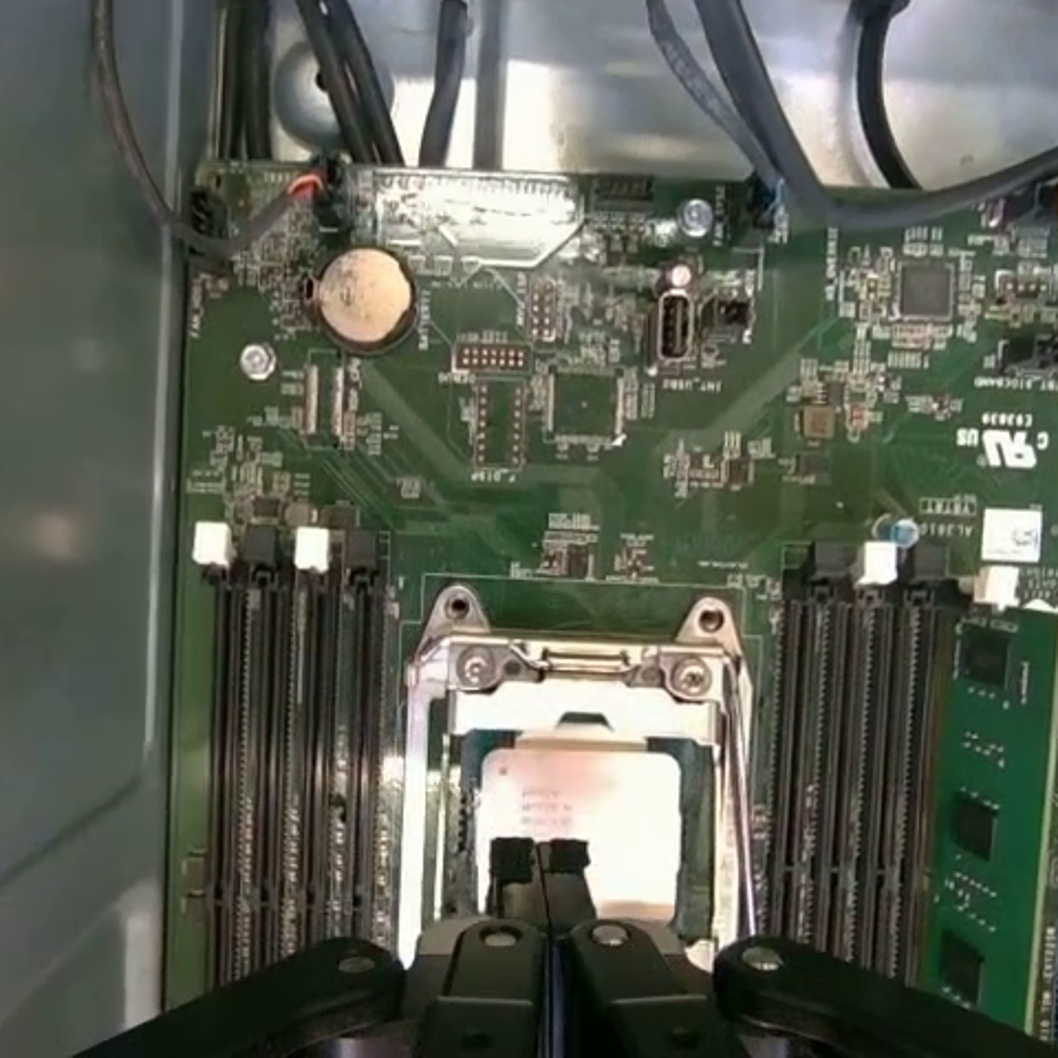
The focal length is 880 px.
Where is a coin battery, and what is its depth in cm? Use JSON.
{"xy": [369, 298], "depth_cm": 18.6}
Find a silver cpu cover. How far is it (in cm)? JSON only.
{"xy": [574, 668], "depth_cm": 18.9}
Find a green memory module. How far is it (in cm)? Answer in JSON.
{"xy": [1003, 816], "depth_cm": 16.9}
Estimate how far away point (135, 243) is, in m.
0.170
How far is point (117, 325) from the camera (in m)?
0.164
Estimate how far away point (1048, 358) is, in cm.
18.6
